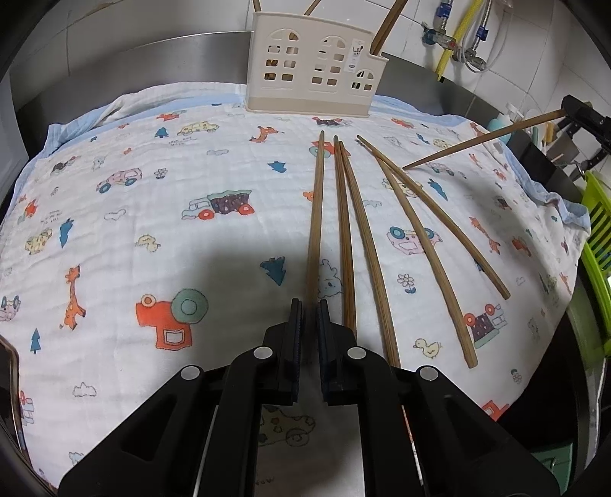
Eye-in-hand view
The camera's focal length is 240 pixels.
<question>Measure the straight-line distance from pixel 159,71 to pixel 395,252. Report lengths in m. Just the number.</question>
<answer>0.413</answer>
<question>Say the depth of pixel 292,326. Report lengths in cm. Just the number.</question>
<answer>9.7</answer>
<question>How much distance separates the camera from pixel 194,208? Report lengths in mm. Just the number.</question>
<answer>158</answer>
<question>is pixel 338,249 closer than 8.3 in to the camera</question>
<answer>Yes.</answer>
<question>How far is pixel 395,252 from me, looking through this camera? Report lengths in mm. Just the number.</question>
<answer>167</answer>
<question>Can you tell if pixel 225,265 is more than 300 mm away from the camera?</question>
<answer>No.</answer>
